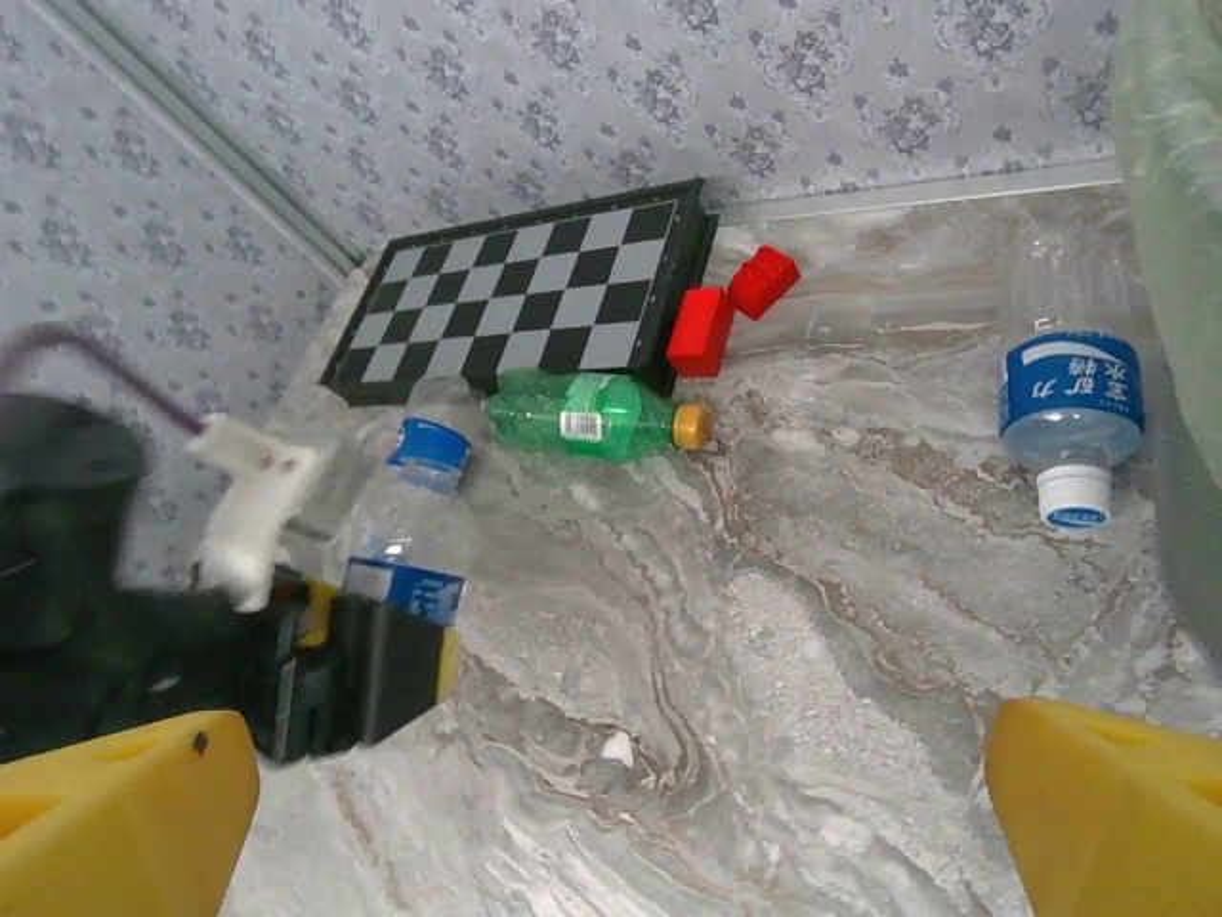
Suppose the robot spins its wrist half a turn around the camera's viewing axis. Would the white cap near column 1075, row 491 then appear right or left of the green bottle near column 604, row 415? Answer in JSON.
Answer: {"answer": "left"}
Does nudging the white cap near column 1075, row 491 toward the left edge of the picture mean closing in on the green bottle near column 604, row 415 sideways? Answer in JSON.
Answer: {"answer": "yes"}
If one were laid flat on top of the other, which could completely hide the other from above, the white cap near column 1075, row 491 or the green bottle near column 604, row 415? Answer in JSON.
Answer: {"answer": "the green bottle"}
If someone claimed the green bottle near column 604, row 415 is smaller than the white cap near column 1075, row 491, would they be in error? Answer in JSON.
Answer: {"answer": "yes"}
